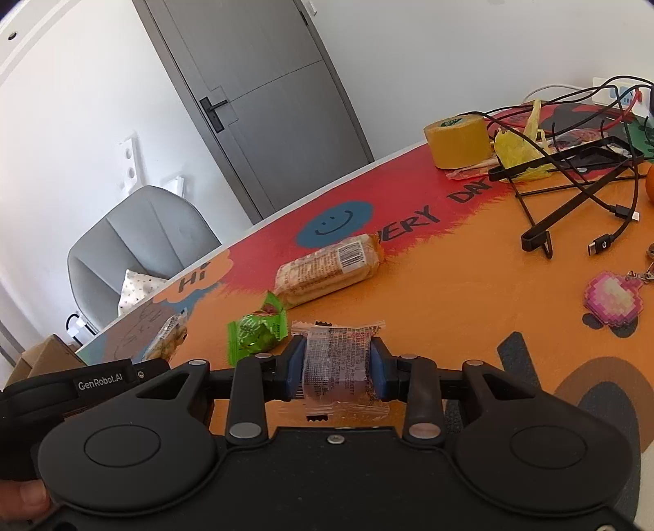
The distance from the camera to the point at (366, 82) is 130.8 centimetres.
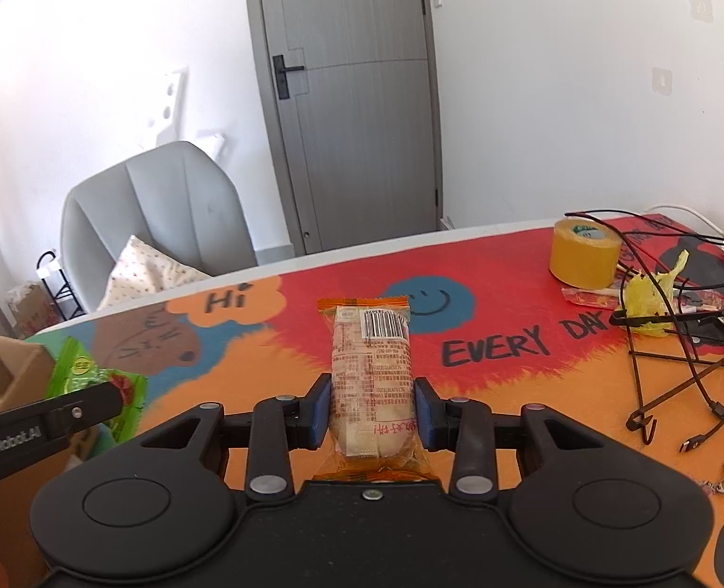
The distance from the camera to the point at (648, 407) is 17.7 centimetres.
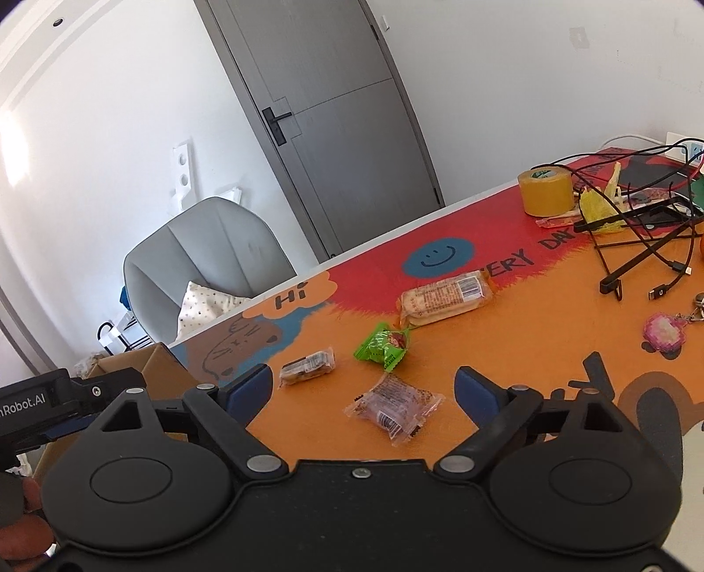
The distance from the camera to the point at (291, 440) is 25.9 centimetres.
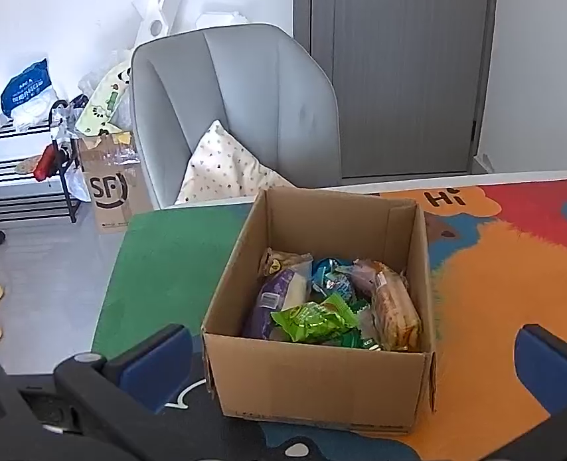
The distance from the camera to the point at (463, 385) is 38.7 centimetres.
